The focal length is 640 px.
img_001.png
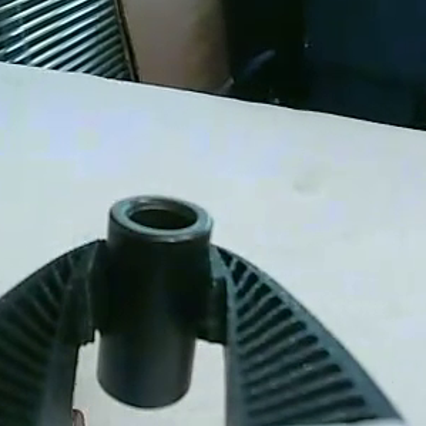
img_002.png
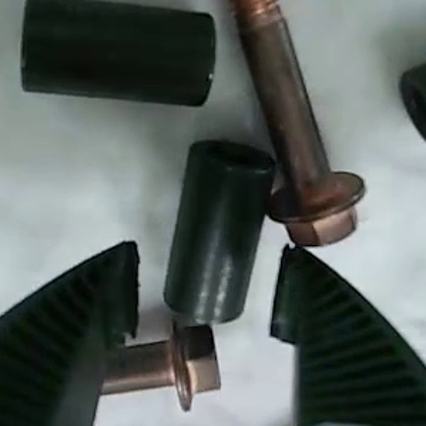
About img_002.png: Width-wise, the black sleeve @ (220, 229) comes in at 1.7 centimeters.
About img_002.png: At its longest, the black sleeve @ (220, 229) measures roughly 3.9 centimeters.
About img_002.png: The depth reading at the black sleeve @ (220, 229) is 12.7 centimeters.
